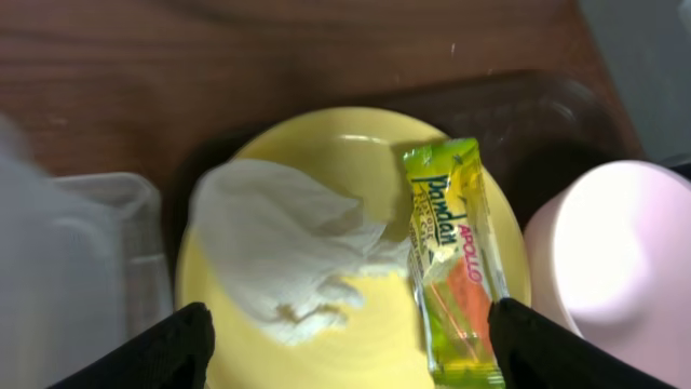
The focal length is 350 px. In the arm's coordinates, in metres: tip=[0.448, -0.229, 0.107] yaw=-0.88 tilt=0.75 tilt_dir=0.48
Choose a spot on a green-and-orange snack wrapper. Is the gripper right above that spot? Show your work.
Green-and-orange snack wrapper: at (454, 259)
Spot straight below the gripper: (310, 305)
Gap right in the image ≈ 0.079 m
Gap up in the image ≈ 0.026 m
Image right, in the arm's axes = (cos(yaw), sin(yaw)) = (cos(-0.88), sin(-0.88)) = (0.637, -0.771)
Image up, in the arm's axes = (-sin(yaw), cos(yaw)) = (0.771, 0.637)
Move = gap right · image right + gap up · image up = 0.079 · (0.637, -0.771) + 0.026 · (0.771, 0.637) = (0.070, -0.044) m
Goal = tip + move = (0.448, -0.229) + (0.070, -0.044) = (0.518, -0.273) m
Length of the move = √(0.070² + (-0.044)²) = 0.083 m
Lined up (within 0.02 m)? 0.083 ≥ 0.02, so no
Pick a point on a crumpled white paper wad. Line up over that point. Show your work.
Crumpled white paper wad: at (286, 254)
Spot straight below the gripper: (310, 305)
Gap right in the image ≈ -0.014 m
Gap up in the image ≈ 0.026 m
Image right, in the arm's axes = (cos(yaw), sin(yaw)) = (cos(-0.88), sin(-0.88)) = (0.637, -0.771)
Image up, in the arm's axes = (-sin(yaw), cos(yaw)) = (0.771, 0.637)
Move = gap right · image right + gap up · image up = -0.014 · (0.637, -0.771) + 0.026 · (0.771, 0.637) = (0.011, 0.027) m
Goal = tip + move = (0.448, -0.229) + (0.011, 0.027) = (0.459, -0.202) m
Length of the move = √(0.011² + 0.027²) = 0.029 m
Lined up before the move (within 0.02 m)? 0.029 ≥ 0.02, so no
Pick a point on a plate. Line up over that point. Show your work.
Plate: at (356, 142)
Spot straight below the gripper: (310, 305)
Gap right in the image ≈ 0.025 m
Gap up in the image ≈ 0.096 m
Image right, in the arm's axes = (cos(yaw), sin(yaw)) = (cos(-0.88), sin(-0.88)) = (0.637, -0.771)
Image up, in the arm's axes = (-sin(yaw), cos(yaw)) = (0.771, 0.637)
Move = gap right · image right + gap up · image up = 0.025 · (0.637, -0.771) + 0.096 · (0.771, 0.637) = (0.090, 0.042) m
Goal = tip + move = (0.448, -0.229) + (0.090, 0.042) = (0.538, -0.187) m
Length of the move = √(0.090² + 0.042²) = 0.099 m
Lined up before the move (within 0.02 m)? 0.099 ≥ 0.02, so no
